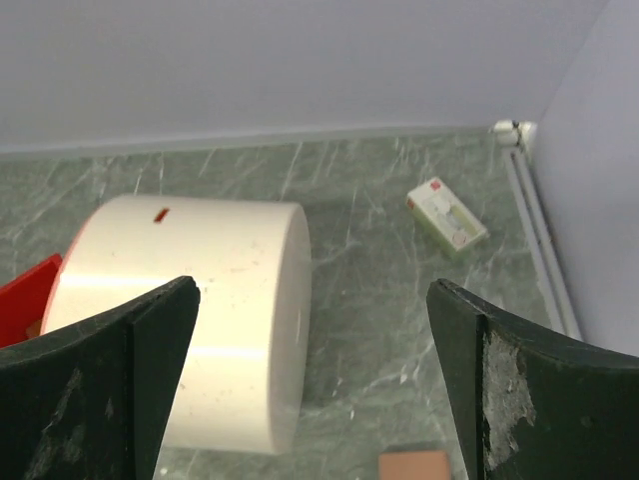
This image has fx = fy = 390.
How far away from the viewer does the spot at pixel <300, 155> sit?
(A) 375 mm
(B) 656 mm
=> B
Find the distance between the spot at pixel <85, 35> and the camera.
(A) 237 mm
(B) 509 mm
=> B
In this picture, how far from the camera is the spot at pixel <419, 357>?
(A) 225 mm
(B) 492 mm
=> B
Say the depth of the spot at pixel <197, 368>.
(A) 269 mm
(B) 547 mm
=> A
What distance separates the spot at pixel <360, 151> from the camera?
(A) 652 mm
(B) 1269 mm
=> A
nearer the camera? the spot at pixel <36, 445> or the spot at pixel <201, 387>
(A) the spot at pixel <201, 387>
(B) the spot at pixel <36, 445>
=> B
